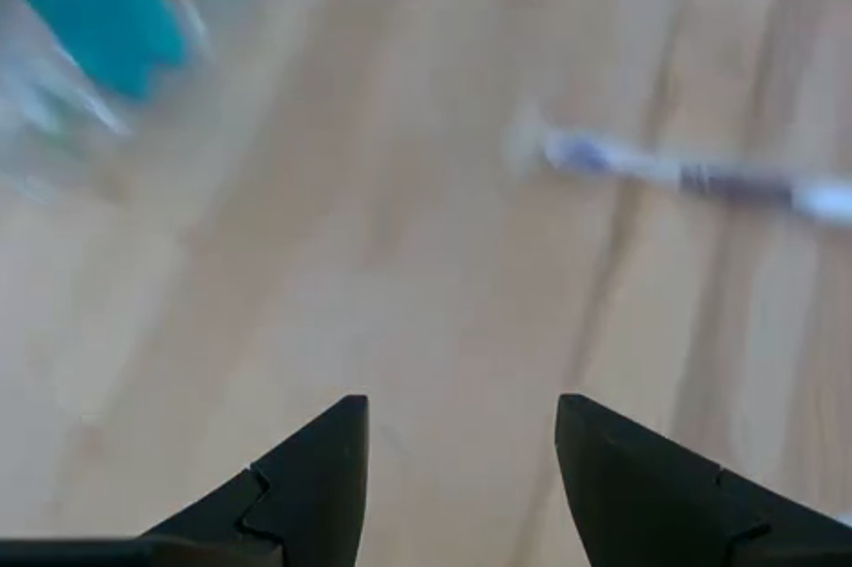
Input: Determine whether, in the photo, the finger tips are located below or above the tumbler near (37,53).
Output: The finger tips appear below the tumbler near (37,53) in the photo.
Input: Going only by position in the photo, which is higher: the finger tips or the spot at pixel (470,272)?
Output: The spot at pixel (470,272) is higher in the photo.
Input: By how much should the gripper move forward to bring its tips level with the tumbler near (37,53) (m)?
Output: The tumbler near (37,53) is 0.219 meters ahead.
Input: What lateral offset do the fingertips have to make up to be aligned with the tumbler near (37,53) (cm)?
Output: Roughly 19.4 centimeters to the left for the tumbler near (37,53).
